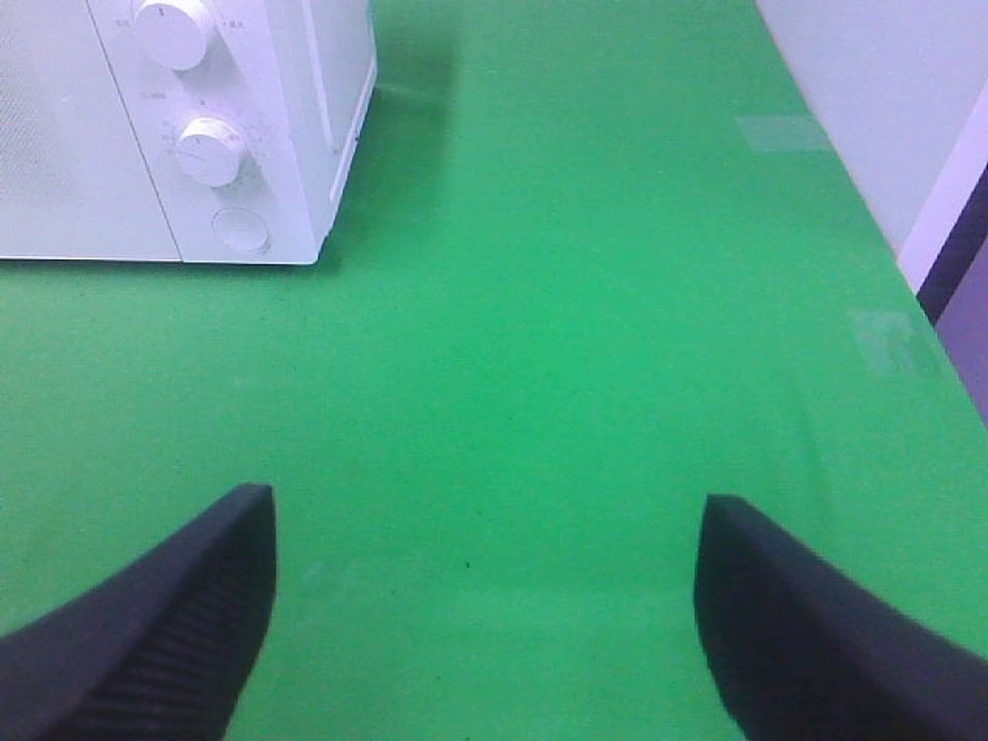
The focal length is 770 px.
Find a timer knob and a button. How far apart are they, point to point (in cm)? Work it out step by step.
Timer knob: pixel (176, 30), depth ≈ 39.4 cm
Button: pixel (241, 230), depth ≈ 50.3 cm
Difference across the image ≈ 8.5 cm
Depth difference = 50.3 − 39.4 = 10.9 cm
Total distance = √(difference across the image² + depth difference²) = √(8.5² + 10.9²) = 13.8 cm
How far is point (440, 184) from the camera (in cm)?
61.7
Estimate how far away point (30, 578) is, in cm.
38.4
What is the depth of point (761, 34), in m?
0.800
